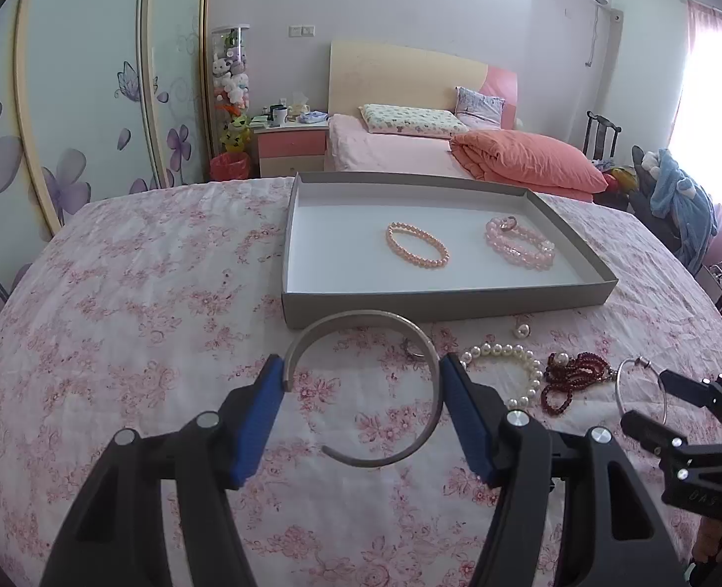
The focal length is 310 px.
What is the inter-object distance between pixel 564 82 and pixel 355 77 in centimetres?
195.6

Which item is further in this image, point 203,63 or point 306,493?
point 203,63

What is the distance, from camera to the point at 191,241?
0.285 m

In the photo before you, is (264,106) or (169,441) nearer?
(169,441)

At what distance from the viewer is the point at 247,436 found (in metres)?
0.071

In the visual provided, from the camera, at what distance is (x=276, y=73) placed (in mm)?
1636

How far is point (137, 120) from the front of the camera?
2.981ft

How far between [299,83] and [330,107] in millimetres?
292

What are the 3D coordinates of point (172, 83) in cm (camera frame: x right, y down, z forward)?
(-102.3, -112.1, 111.0)

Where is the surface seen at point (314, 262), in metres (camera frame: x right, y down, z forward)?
(-0.041, -0.028, 0.269)

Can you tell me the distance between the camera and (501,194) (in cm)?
38.1

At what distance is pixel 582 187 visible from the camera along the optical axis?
1101 mm

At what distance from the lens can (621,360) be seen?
205 millimetres

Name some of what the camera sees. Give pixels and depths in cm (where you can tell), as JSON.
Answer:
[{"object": "pink crystal bracelet", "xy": [519, 248]}, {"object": "orange quilt", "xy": [529, 164], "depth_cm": 104.9}, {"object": "wide silver cuff", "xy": [365, 388], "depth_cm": 18.6}, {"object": "peach bead bracelet", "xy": [417, 246]}, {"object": "gray tray", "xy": [444, 303], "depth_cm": 21.2}]

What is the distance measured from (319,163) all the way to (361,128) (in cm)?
36.2

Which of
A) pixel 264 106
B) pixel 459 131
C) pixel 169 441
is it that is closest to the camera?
pixel 169 441

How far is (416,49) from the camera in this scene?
62.72 inches

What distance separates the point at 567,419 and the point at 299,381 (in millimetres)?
191
